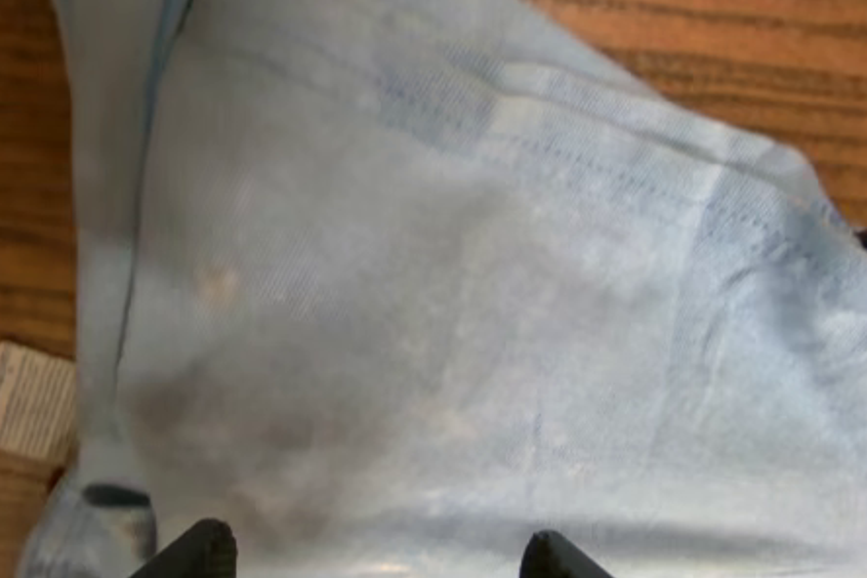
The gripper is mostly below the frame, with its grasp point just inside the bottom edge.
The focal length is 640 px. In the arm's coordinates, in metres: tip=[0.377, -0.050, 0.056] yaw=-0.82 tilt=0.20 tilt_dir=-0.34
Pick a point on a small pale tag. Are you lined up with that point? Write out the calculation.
Small pale tag: at (26, 407)
Where the gripper would land: (336, 392)
Offset right in the picture ≈ -0.071 m
Offset up in the picture ≈ -0.005 m
Picture right, in the arm's axes = (cos(yaw), sin(yaw)) = (cos(-0.82), sin(-0.82)) = (0.682, -0.731)
Picture up, in the arm's axes = (-sin(yaw), cos(yaw)) = (0.731, 0.682)
Move = offset right × picture right + offset up × picture up = -0.071 × (0.682, -0.731) + (-0.005) × (0.731, 0.682) = (-0.052, 0.048) m
New position = tip + move = (0.377, -0.050) + (-0.052, 0.048) = (0.325, -0.002) m
Distance to move = √((-0.052)² + 0.048²) = 0.071 m
Lined up (within 0.02 m)? 0.071 ≥ 0.02, so no
